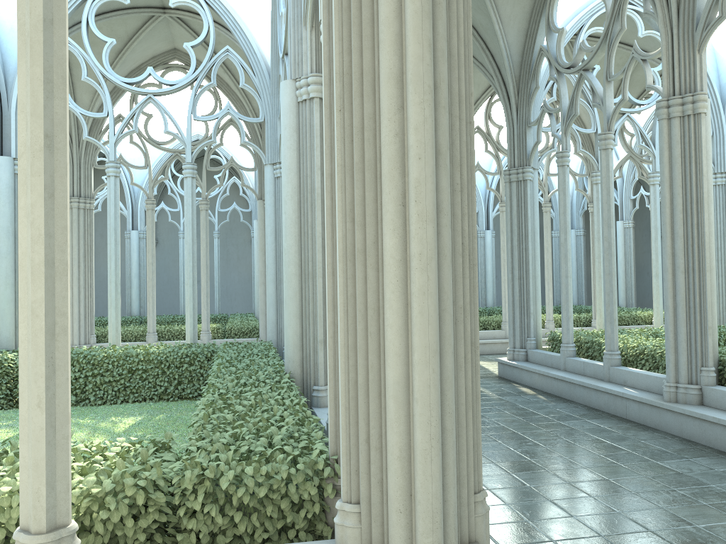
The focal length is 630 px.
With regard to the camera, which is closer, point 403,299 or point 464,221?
point 403,299

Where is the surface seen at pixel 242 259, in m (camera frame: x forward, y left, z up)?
(28.20, 5.39, 0.56)

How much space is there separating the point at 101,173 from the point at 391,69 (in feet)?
88.7

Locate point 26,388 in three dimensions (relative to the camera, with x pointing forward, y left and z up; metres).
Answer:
(2.71, 1.45, -0.50)

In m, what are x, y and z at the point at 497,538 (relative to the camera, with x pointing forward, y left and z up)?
(4.51, -0.96, -1.91)

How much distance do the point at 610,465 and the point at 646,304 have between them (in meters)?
24.5

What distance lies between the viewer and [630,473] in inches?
236

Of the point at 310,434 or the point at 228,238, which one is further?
the point at 228,238

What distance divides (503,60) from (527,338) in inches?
208

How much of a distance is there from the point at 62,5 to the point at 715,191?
13.5 metres

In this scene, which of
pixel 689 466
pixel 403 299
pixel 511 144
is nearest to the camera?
pixel 403 299

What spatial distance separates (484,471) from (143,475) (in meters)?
3.90

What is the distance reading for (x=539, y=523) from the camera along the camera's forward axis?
4.78 metres

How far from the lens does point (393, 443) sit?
2.85 meters

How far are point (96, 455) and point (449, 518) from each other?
207 cm

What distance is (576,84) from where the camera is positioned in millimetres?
10268

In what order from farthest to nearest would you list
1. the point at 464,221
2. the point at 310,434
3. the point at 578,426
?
the point at 578,426, the point at 310,434, the point at 464,221

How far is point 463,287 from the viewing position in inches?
120

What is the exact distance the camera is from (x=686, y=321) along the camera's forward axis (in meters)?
7.57

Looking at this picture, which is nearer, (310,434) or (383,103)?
(383,103)

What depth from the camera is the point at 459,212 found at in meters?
3.02

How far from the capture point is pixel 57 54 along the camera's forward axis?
9.13ft

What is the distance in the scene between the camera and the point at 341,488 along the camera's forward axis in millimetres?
3017
